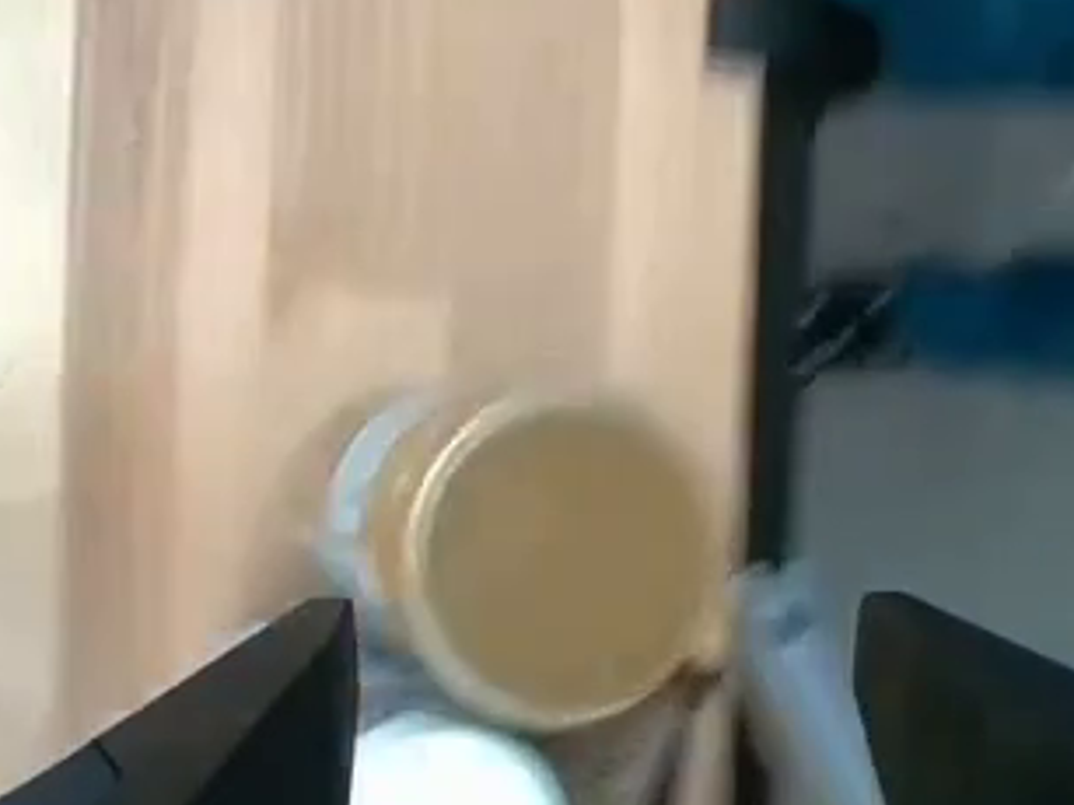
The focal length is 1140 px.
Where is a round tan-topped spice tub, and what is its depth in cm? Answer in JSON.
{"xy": [523, 547], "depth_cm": 18.6}
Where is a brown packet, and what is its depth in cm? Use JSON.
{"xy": [613, 761], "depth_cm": 19.7}
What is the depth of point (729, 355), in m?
0.325
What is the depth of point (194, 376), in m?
0.274
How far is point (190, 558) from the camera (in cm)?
27.6
